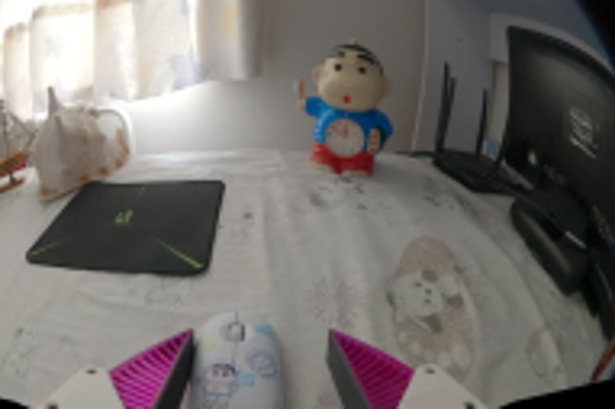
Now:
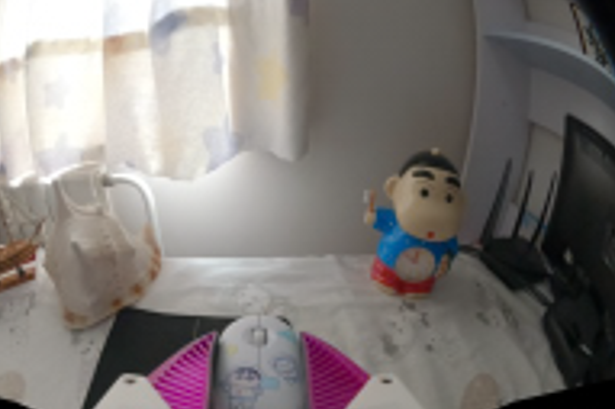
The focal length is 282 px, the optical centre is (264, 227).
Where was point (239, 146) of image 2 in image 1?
[205, 76]
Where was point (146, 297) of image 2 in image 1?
[109, 177]
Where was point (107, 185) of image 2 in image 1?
[93, 115]
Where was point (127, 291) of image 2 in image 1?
[94, 170]
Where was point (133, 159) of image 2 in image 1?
[115, 88]
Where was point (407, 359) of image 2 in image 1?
[335, 211]
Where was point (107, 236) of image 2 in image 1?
[83, 123]
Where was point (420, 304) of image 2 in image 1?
[357, 179]
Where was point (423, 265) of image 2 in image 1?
[353, 140]
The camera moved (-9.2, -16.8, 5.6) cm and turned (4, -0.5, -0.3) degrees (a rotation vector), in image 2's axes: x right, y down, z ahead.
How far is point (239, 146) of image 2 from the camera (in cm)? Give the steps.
In image 1: (205, 76)
Lens distortion: too large to triangulate
Estimated depth ≈ 61.5 cm
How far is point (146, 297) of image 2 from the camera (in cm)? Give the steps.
In image 1: (109, 177)
Lens distortion: too large to triangulate
Estimated depth ≈ 39.8 cm
